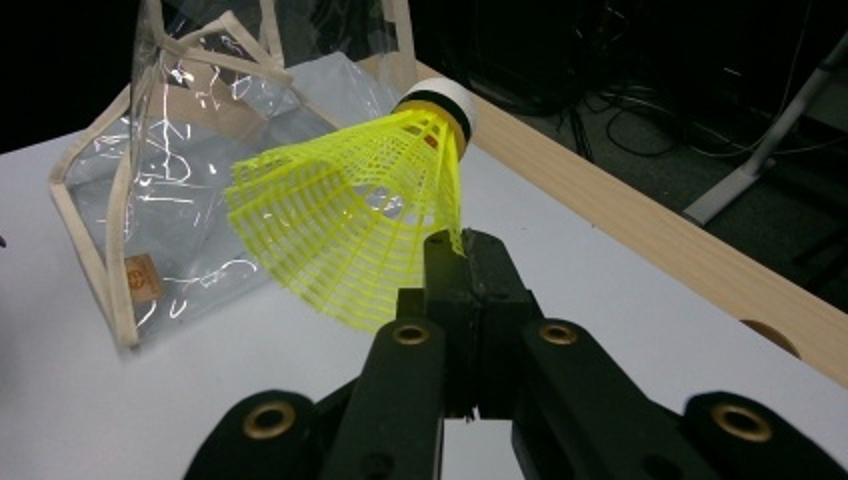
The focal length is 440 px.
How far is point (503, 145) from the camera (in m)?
0.475
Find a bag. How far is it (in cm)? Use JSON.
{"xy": [263, 73], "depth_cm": 33.3}
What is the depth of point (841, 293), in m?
1.098
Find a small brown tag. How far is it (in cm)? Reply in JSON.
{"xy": [143, 277], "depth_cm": 28.6}
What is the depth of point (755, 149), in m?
1.436
